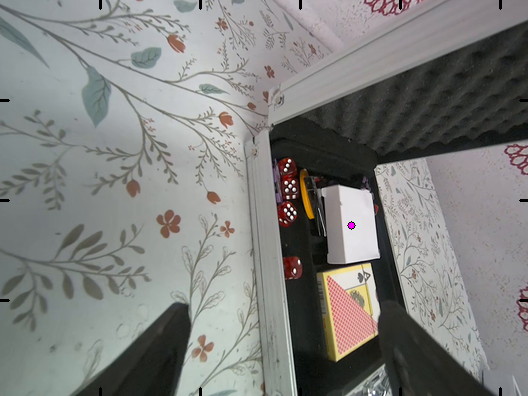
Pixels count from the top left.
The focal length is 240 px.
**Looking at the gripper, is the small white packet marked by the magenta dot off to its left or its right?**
Right.

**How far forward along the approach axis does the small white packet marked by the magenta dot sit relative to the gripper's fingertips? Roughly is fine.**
Around 14 centimetres to go.

